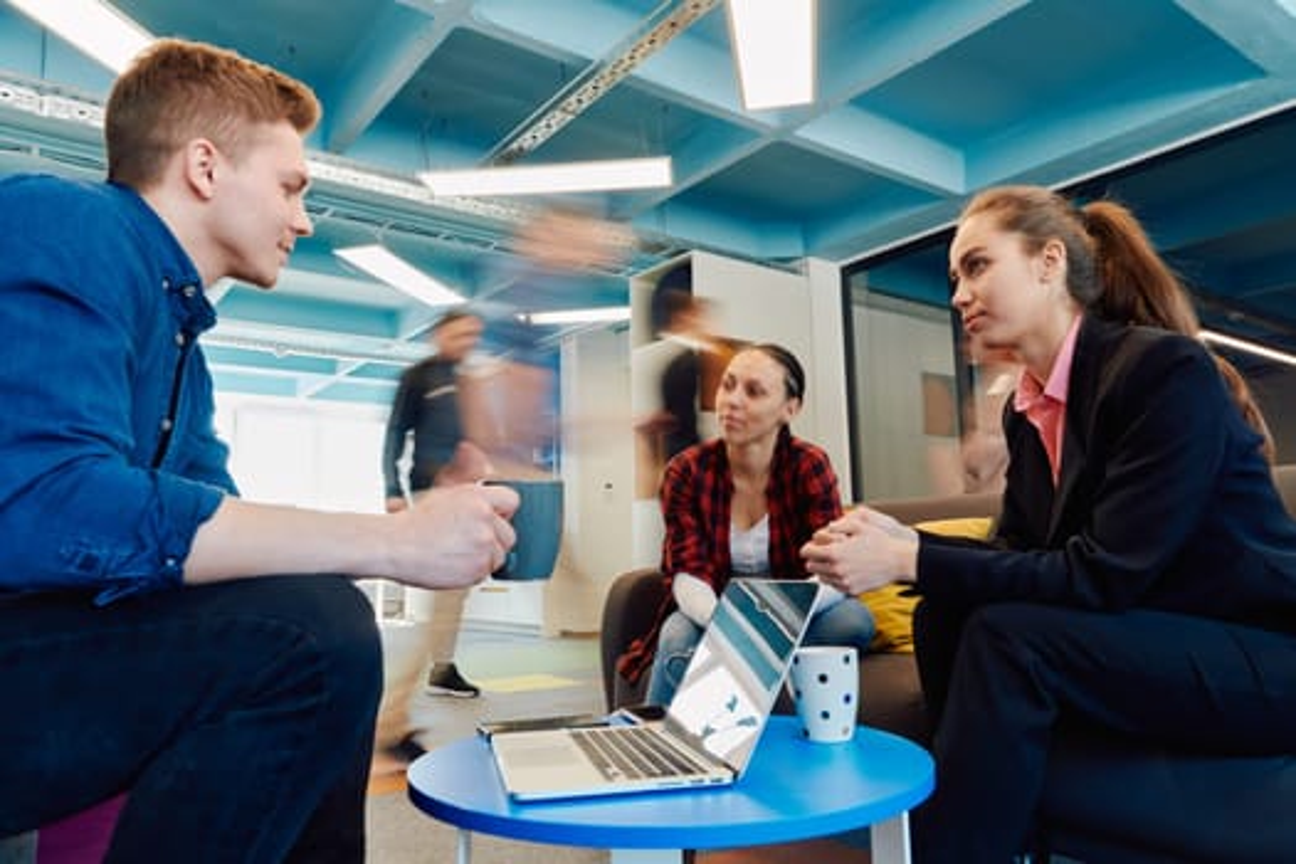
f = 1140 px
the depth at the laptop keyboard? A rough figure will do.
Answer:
4 ft
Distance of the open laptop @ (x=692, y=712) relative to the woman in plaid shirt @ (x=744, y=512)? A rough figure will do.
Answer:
3 ft
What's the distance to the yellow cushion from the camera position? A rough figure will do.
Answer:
8 ft
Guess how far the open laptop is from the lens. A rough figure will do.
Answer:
5 ft
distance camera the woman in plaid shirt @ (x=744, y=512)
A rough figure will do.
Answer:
8 ft
